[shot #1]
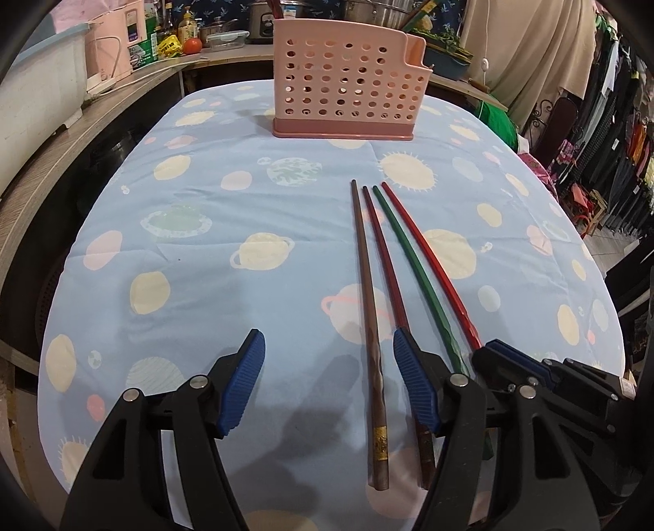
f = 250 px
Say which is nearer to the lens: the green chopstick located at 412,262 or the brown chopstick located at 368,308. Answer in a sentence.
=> Comparing how far the green chopstick located at 412,262 and the brown chopstick located at 368,308 are from the camera, the nearer is the brown chopstick.
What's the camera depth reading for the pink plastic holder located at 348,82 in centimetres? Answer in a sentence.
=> The photo places the pink plastic holder located at 348,82 at a depth of 21.7 centimetres.
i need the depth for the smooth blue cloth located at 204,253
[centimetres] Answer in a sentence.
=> The smooth blue cloth located at 204,253 appears at a camera distance of 16.6 centimetres.
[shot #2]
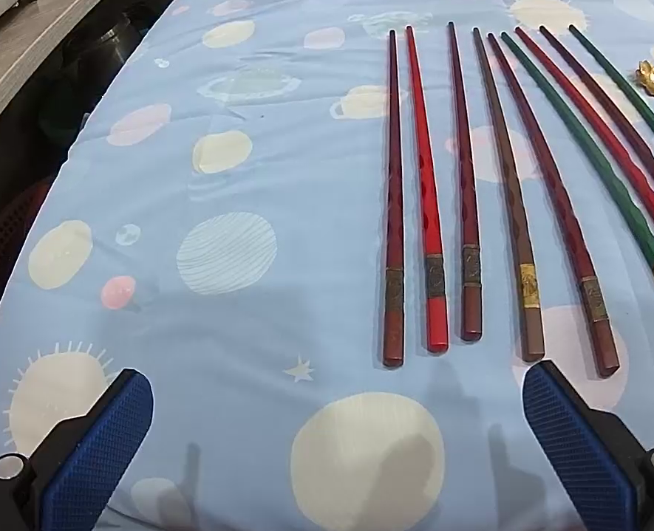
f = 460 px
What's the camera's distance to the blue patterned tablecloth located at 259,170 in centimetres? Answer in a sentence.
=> From where the picture was taken, the blue patterned tablecloth located at 259,170 is about 23.0 centimetres away.
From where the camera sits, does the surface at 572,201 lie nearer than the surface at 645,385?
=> no
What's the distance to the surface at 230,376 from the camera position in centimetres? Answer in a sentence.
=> From the viewpoint of this photo, the surface at 230,376 is 17.0 centimetres away.
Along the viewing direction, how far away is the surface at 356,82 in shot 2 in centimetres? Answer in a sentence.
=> The surface at 356,82 in shot 2 sits 26.1 centimetres from the camera.
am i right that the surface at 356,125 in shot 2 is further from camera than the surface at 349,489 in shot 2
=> yes
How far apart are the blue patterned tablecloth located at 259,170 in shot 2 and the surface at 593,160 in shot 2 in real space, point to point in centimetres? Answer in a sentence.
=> The vector from the blue patterned tablecloth located at 259,170 in shot 2 to the surface at 593,160 in shot 2 has a length of 17.2 centimetres.
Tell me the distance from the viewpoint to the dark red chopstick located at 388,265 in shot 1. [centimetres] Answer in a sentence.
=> The distance between the lens and the dark red chopstick located at 388,265 in shot 1 is 17.4 centimetres.
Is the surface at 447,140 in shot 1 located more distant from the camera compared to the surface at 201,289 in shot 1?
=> yes
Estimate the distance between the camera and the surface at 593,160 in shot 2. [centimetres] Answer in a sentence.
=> The surface at 593,160 in shot 2 sits 19.5 centimetres from the camera.
